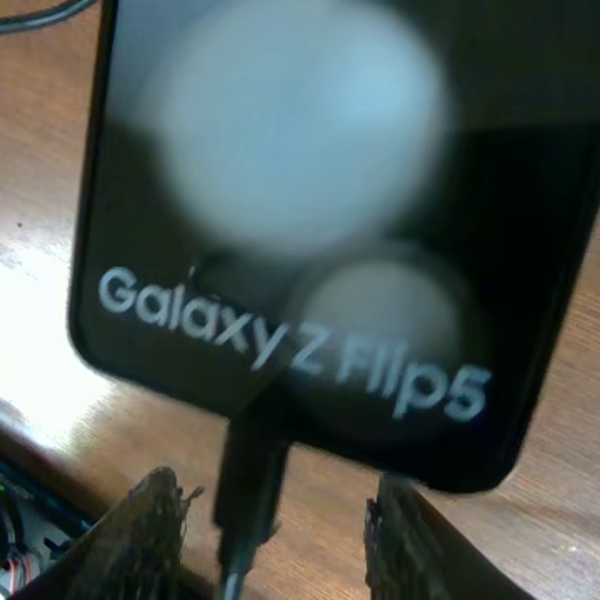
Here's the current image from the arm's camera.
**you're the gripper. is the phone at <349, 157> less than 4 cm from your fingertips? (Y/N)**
N

